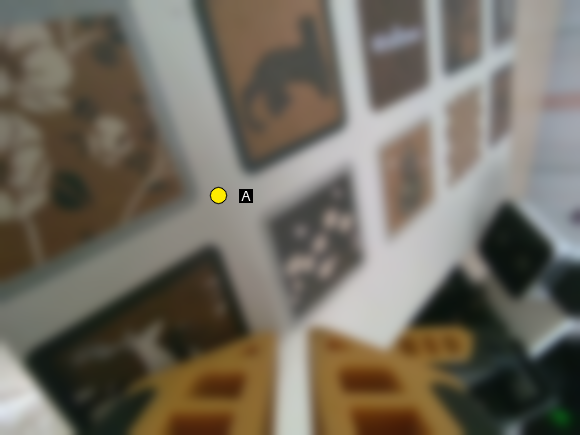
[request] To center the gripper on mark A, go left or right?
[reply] Left!
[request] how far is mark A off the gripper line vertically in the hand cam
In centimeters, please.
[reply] You need 4 cm up.
